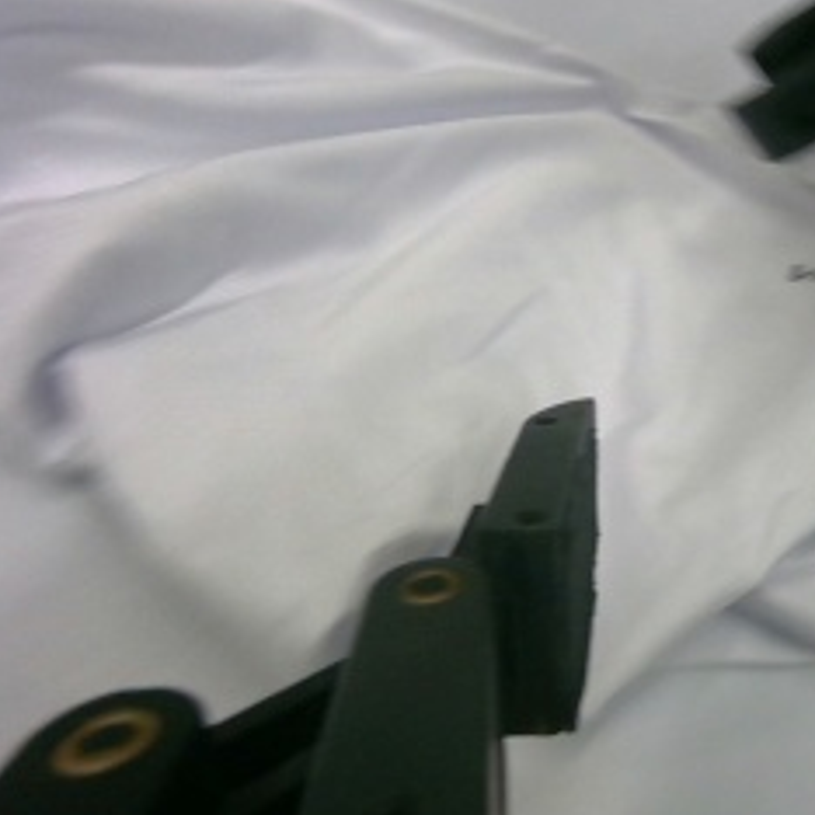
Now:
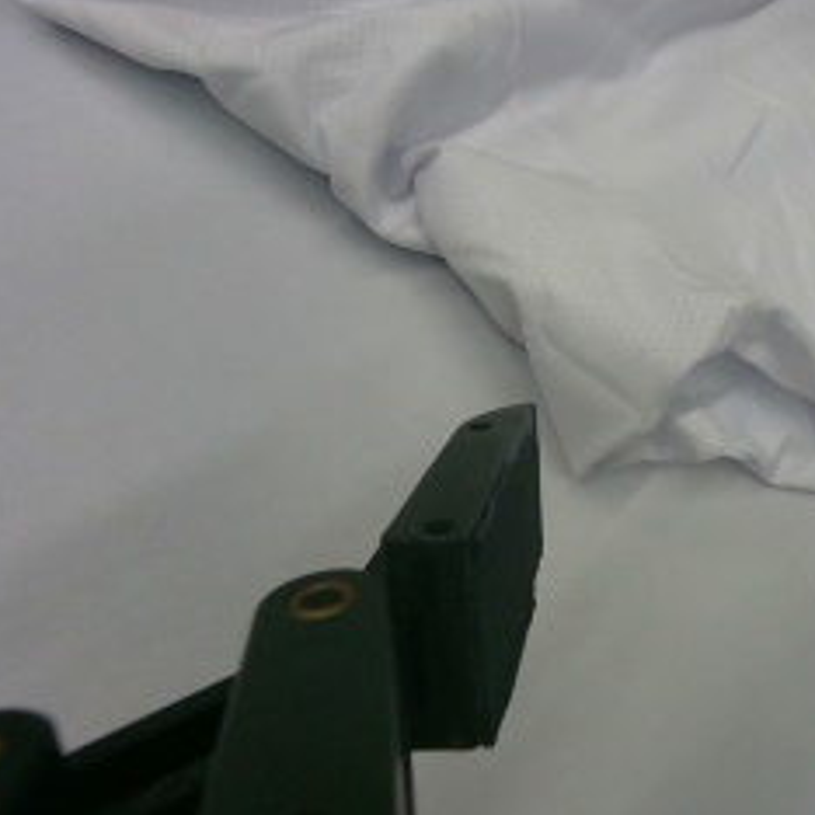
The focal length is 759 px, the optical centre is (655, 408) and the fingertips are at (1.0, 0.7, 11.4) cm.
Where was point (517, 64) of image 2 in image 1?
[226, 248]
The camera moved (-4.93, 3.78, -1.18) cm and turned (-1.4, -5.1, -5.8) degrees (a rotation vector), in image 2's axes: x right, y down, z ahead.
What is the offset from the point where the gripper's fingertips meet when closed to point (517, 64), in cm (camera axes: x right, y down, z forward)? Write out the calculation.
Same point in image 1: (226, 248)
Lens distortion: small
Corrected for the turn = (226, 248) rotated by (1.4, 5.1, 5.8) degrees = (327, 198)
Parallax in x = 327 − 517 = -190 px
Pixels from centre = 327 − 655 = -328 px
Depth = (focal length × move right − pixels from centre × move ahead) / parallax = (759 × (-4.93) − (-328) × (-1.18)) / (-190) = (-3741.87 − 387.04) / (-190) = -4128.91 / (-190) = 21.7 cm
Right of the camera = (x − centre x) × depth / focal length = (517 − 655) × 21.7 / 759 = -3.9 cm
Down from the camera = (y − centre y) × depth / focal length = (64 − 408) × 21.7 / 759 = -9.8 cm
Offset = (right, down, depth) − fingertips = (-3.9, -9.8, 21.7) − (1.0, 0.7, 11.4) = (-4.9, -10.5, 10.3) cm
Would closing now pinch that exact spot? no
